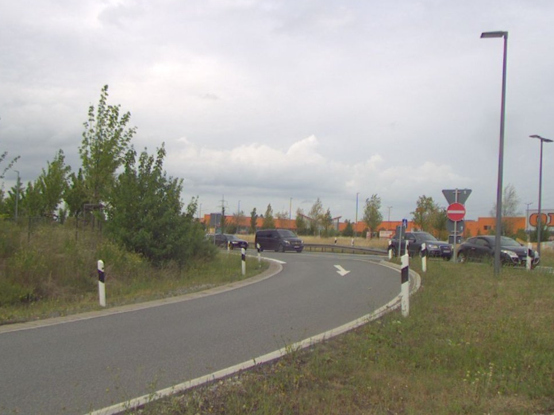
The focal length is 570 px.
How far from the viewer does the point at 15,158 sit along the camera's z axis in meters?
30.7

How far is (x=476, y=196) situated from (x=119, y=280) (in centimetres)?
1559

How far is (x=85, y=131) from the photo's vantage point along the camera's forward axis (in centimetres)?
2379

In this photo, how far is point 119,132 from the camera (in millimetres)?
22629

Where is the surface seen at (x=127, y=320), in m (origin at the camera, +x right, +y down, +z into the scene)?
(-2.67, 1.93, 9.89)

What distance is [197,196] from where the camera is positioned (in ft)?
80.4

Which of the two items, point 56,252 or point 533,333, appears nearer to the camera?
point 533,333

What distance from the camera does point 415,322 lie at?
345 inches

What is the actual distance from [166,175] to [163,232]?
2.67 m

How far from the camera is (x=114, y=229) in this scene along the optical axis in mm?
22850

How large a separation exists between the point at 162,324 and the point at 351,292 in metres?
6.05

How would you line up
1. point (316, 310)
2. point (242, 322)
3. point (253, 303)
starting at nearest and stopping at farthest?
point (242, 322) < point (316, 310) < point (253, 303)

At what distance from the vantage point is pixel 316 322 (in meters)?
9.18

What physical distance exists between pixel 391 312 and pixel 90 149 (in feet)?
55.2

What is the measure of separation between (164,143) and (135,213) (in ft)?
10.00

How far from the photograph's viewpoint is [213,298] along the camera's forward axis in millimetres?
13253

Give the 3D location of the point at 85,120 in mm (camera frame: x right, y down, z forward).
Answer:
(-8212, -3605, 23821)

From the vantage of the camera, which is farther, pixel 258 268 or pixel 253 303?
pixel 258 268

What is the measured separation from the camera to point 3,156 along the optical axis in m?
30.2

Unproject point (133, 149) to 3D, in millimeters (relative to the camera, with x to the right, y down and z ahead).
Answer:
(-5963, -2314, 23085)

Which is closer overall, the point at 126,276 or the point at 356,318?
the point at 356,318

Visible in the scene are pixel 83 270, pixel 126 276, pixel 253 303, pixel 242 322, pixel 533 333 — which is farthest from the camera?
pixel 126 276

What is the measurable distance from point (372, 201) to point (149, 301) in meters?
62.8
